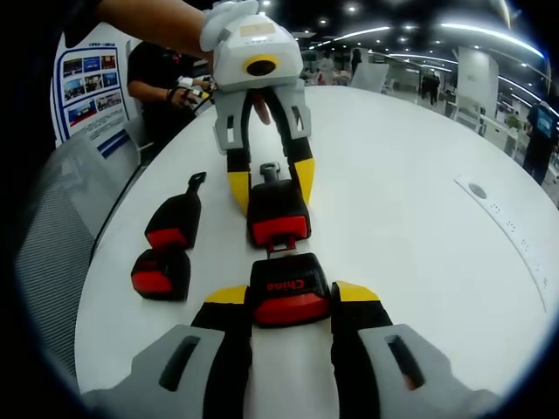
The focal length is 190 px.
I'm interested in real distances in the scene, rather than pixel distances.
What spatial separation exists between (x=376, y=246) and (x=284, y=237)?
0.082 meters

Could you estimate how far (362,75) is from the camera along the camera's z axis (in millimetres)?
1102

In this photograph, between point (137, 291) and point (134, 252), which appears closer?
point (137, 291)

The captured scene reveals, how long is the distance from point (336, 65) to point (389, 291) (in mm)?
6051

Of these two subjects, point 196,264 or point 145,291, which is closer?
point 145,291

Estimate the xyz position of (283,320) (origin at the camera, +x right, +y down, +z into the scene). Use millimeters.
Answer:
(0, 69, 96)

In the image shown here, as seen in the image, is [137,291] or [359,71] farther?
[359,71]

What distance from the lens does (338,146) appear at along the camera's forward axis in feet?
1.016

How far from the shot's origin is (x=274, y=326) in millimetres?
105

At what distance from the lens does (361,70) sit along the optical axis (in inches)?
43.69

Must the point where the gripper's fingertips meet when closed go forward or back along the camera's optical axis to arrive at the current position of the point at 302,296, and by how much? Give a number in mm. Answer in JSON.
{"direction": "back", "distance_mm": 27}

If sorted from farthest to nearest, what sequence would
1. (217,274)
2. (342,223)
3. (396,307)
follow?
1. (342,223)
2. (217,274)
3. (396,307)

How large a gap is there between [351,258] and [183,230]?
0.493 feet

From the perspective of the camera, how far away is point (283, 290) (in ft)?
0.334

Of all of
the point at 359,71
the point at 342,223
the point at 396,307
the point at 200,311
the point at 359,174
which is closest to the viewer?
the point at 200,311

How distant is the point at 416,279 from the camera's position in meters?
0.114

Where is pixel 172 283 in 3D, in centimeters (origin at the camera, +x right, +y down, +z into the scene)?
(-8.4, 5.7, 11.1)

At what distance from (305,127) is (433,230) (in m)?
0.175

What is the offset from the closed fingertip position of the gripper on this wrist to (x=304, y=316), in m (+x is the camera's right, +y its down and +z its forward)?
(0.008, 0.004, -0.029)

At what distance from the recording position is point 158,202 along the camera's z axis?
23.5 centimetres

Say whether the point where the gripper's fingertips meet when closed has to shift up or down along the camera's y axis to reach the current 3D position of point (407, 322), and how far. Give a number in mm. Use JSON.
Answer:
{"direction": "down", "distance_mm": 21}

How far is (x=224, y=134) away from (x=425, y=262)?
0.222 m

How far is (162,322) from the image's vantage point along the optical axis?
10.4 centimetres

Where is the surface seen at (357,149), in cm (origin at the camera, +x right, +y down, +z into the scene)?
(12.8, -10.0, 29.5)

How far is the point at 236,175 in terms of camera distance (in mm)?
173

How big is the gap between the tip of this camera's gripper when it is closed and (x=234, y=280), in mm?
45

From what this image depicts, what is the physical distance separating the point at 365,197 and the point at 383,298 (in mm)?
121
